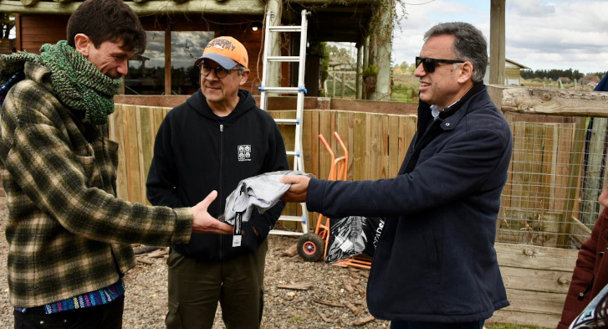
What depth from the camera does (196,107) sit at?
2864mm

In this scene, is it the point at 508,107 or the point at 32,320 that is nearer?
the point at 32,320

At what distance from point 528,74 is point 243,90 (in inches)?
1832

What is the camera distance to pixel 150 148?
6.56 m

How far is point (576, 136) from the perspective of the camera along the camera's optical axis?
206 inches

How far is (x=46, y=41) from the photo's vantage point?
46.3 feet

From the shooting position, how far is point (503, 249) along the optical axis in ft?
13.7

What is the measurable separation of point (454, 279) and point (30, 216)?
5.69ft

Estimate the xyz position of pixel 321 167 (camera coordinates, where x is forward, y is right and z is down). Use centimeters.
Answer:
(646, 24, 5)

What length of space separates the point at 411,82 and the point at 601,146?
3194cm

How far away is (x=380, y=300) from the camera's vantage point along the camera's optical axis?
6.81 ft

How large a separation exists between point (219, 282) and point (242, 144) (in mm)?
842

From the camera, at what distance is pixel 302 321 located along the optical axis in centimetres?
432

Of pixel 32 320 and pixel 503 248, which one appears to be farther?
pixel 503 248

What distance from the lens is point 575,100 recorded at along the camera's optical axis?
3.77 m

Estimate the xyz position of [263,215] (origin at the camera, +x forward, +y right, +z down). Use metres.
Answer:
(2.86, -0.24, 0.31)

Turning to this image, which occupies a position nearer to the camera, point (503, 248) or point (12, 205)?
point (12, 205)

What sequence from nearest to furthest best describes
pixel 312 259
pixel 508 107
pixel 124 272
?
pixel 124 272 → pixel 508 107 → pixel 312 259

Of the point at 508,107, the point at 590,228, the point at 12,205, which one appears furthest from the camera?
the point at 590,228

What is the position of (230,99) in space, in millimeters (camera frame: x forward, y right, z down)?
(2908, -457, -404)

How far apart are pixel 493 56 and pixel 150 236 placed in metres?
7.18

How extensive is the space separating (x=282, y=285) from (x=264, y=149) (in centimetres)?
249

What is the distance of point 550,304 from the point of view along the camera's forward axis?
4.17 meters
